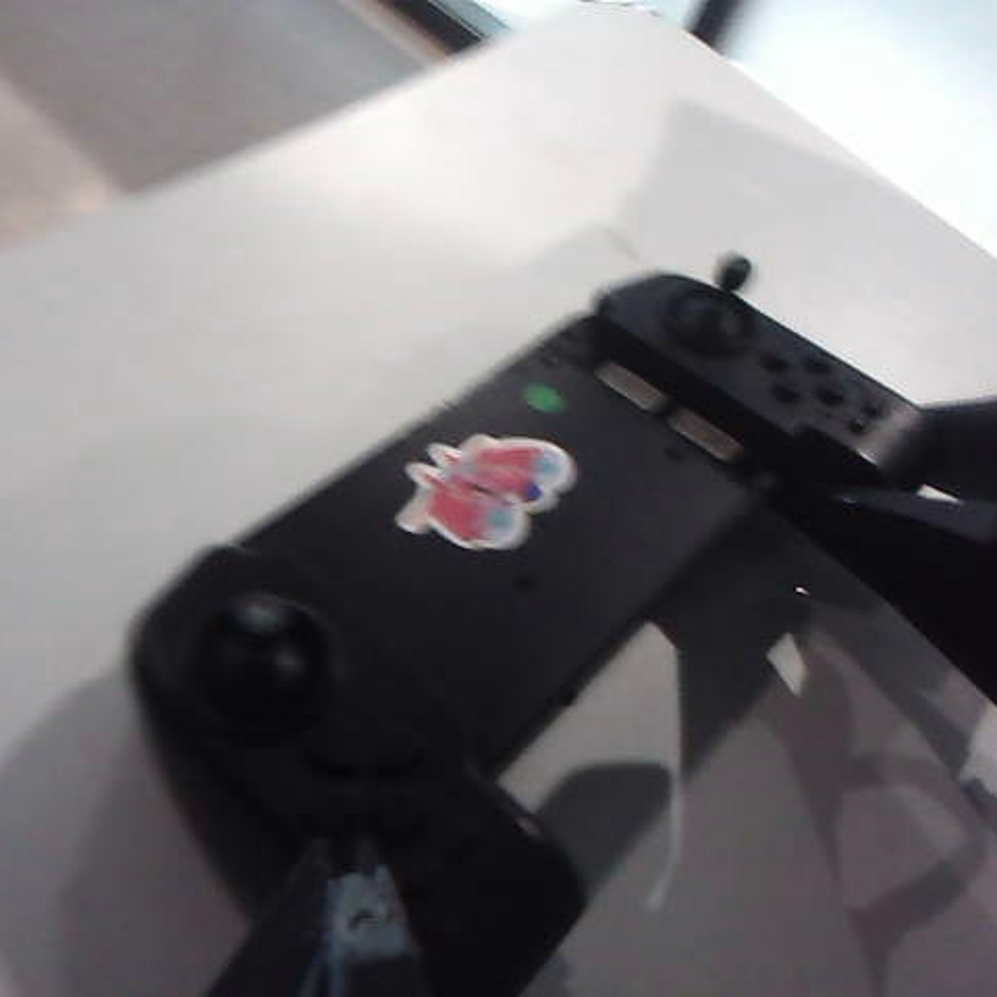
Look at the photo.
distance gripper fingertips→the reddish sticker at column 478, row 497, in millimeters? That's about 148 mm.
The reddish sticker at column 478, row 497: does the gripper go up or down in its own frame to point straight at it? It's down.
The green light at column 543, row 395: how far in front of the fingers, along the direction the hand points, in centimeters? Something like 18.0 cm.
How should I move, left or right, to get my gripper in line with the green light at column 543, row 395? Right, judging by the image.
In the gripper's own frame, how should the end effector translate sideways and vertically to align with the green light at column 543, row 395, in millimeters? It's 39 mm to the right and 22 mm down.
